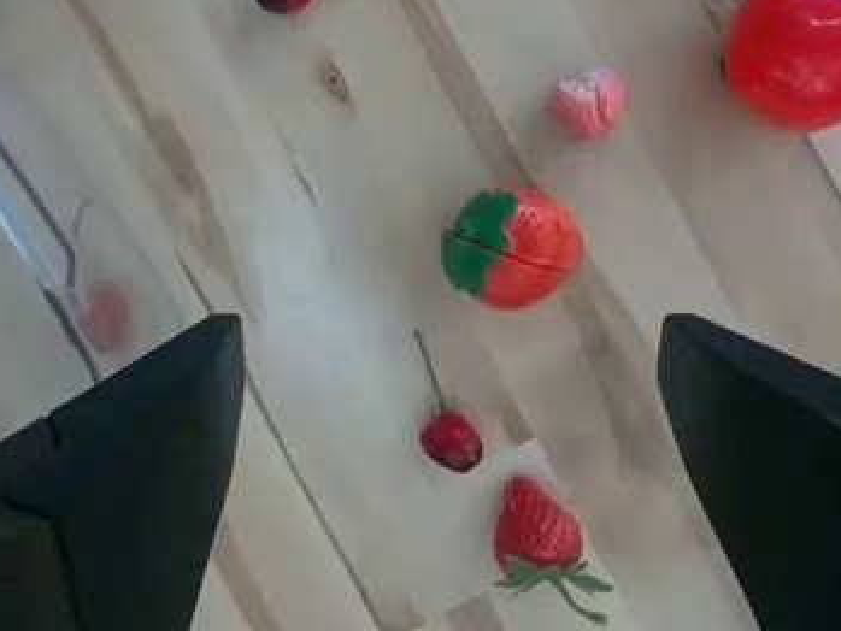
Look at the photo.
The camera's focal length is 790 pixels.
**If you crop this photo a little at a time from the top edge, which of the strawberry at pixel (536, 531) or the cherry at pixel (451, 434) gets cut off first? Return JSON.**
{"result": "the cherry"}

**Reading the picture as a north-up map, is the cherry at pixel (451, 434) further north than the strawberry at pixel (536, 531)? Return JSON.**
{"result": "yes"}

